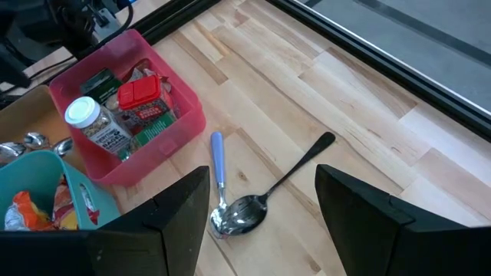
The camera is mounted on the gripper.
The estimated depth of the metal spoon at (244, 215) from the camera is 32.4 centimeters.
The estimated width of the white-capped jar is 4.6 centimeters.
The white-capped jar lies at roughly 33.6 centimeters from the camera.
